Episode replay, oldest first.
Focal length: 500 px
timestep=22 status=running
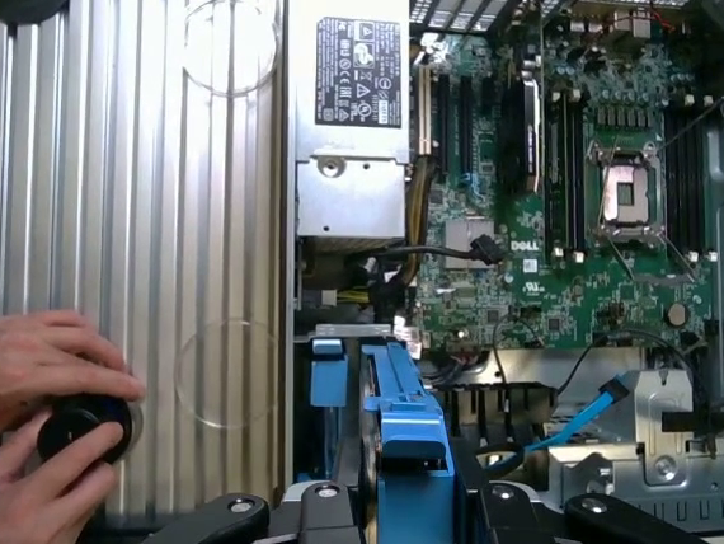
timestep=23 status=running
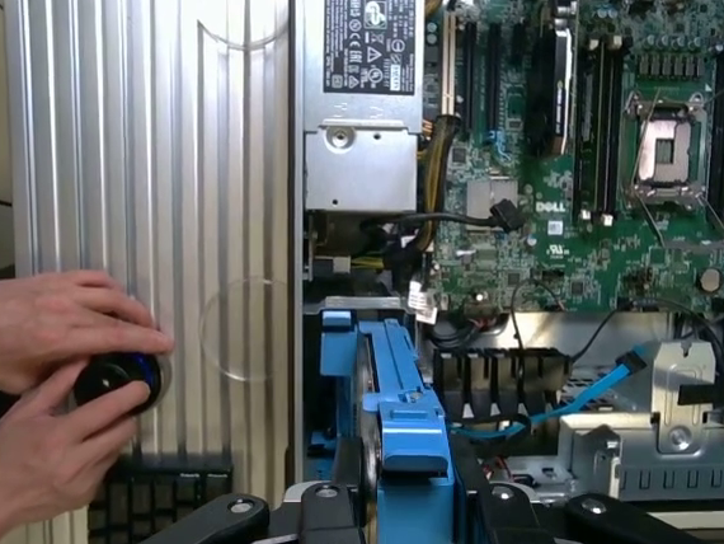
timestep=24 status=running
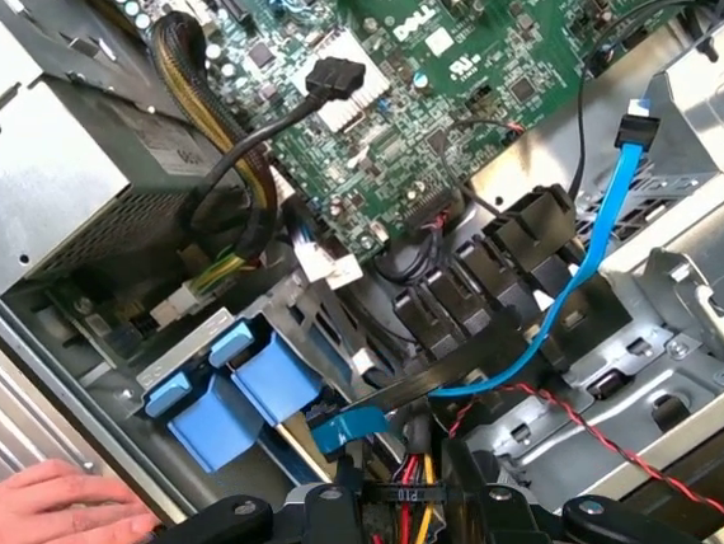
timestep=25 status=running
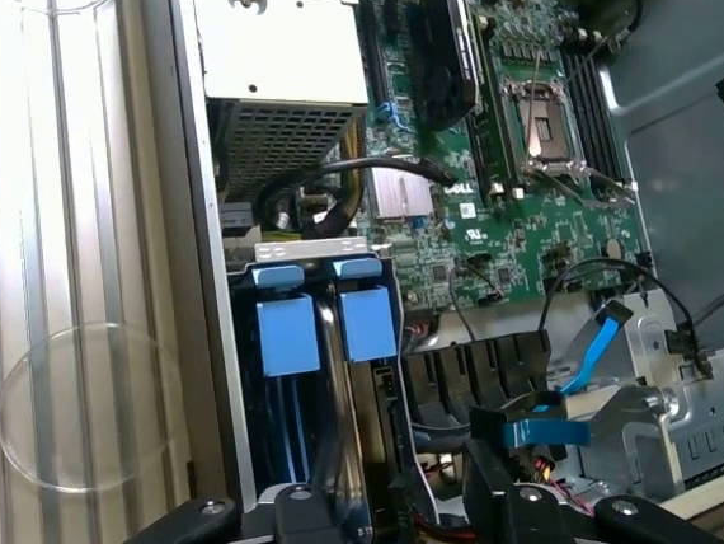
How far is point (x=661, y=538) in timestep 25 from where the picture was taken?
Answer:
Around 8.5 cm
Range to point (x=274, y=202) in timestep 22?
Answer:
Around 45.2 cm
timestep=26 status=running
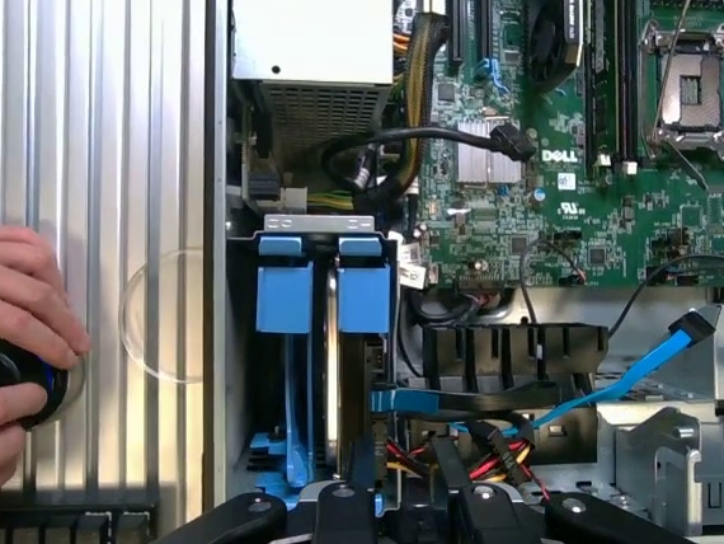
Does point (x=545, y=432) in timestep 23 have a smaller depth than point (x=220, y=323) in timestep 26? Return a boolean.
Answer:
False
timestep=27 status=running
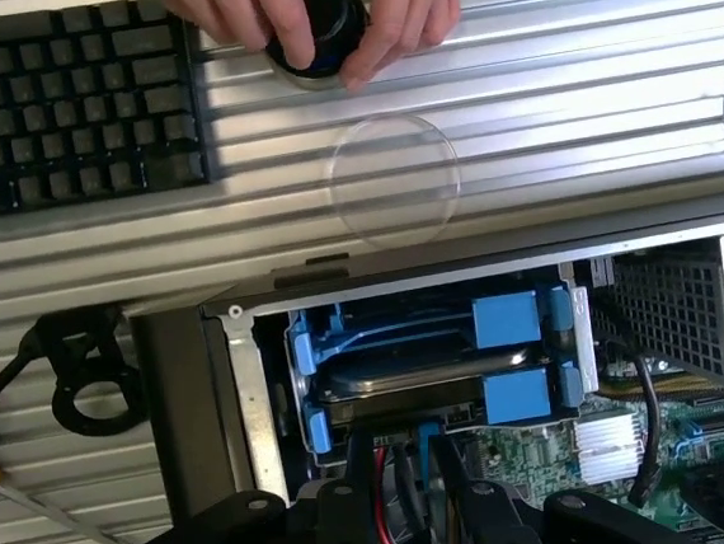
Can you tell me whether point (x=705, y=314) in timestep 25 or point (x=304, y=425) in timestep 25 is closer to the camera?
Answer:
Point (x=304, y=425) in timestep 25
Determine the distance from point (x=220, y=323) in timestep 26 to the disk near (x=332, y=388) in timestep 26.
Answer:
Around 5.4 cm
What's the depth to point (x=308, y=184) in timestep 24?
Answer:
Around 30.8 cm
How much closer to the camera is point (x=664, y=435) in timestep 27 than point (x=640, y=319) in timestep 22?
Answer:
11.6 cm
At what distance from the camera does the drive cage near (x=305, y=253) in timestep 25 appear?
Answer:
Around 18.5 cm
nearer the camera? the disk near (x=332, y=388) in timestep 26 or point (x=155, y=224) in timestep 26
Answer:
The disk near (x=332, y=388) in timestep 26
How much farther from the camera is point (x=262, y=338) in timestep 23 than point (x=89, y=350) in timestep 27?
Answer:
13.2 cm
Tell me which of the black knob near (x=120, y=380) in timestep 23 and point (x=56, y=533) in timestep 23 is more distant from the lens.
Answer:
Point (x=56, y=533) in timestep 23
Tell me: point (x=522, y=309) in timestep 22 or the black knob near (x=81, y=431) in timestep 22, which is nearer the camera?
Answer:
The black knob near (x=81, y=431) in timestep 22
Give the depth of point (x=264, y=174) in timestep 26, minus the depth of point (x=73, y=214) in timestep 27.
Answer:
-13.4 cm
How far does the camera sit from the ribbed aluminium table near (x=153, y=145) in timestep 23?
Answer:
Around 43.7 cm
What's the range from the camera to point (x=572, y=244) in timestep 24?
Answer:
Around 23.5 cm
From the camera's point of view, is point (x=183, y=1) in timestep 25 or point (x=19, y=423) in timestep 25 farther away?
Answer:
Point (x=19, y=423) in timestep 25
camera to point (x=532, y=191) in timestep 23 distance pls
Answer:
Around 43.1 cm
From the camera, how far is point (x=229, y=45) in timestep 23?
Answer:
Around 43.1 cm
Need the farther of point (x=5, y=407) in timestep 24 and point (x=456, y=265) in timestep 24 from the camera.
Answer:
Point (x=5, y=407) in timestep 24
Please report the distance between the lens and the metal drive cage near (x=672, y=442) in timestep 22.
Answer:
Around 37.7 cm
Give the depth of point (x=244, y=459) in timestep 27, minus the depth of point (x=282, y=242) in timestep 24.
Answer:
-10.6 cm
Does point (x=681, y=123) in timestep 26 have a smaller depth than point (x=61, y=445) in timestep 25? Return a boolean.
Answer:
False
